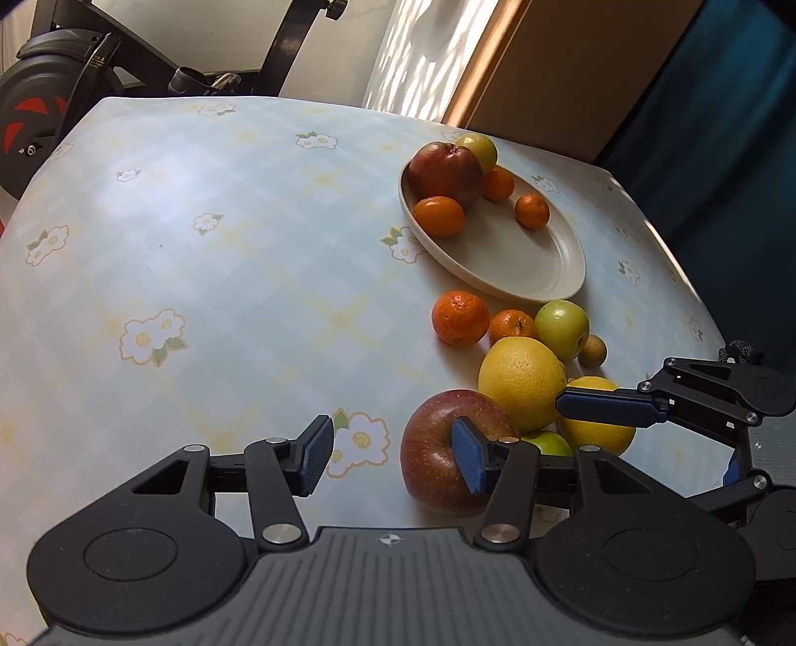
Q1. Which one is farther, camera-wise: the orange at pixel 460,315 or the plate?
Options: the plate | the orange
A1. the plate

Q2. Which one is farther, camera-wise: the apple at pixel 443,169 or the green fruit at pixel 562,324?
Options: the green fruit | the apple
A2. the apple

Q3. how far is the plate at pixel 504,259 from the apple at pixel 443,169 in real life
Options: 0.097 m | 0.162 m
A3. 0.097 m

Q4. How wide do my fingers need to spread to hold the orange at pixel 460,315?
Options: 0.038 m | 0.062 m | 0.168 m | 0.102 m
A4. 0.038 m

